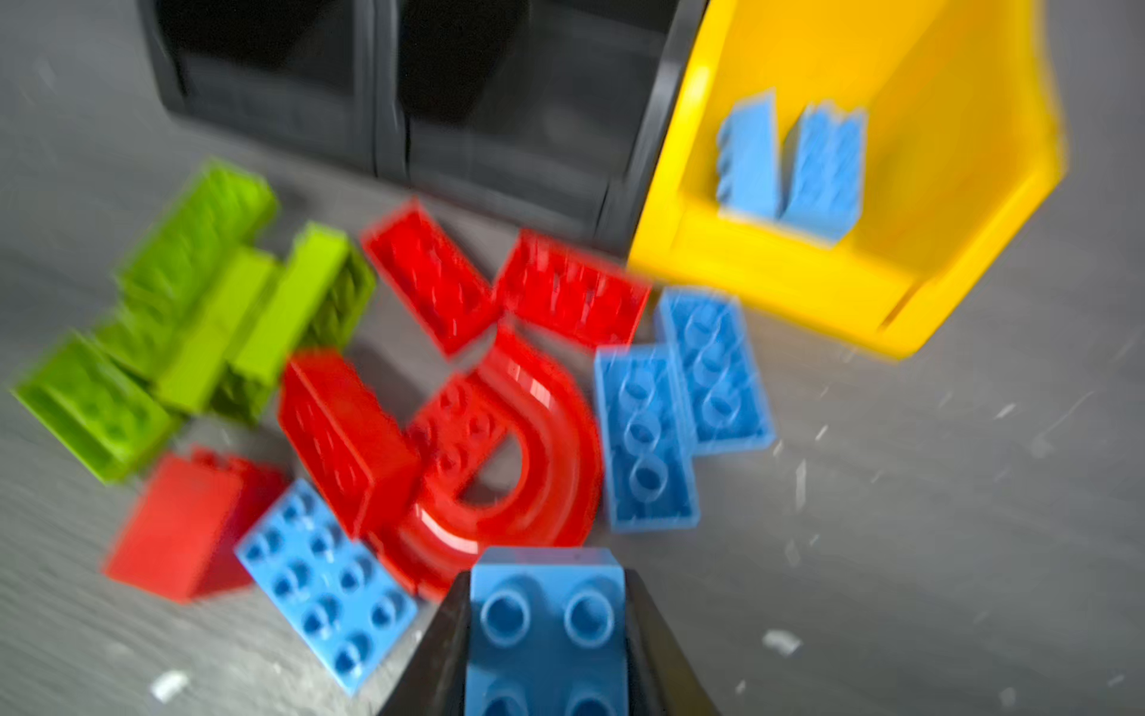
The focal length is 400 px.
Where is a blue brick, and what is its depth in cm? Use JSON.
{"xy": [701, 324], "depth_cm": 17.5}
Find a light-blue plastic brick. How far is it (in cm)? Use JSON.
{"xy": [319, 575], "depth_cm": 14.2}
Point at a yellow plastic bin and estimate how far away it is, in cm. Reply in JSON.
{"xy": [944, 65], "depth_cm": 18.2}
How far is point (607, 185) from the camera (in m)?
0.16
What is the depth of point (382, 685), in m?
0.15
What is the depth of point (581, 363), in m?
0.19
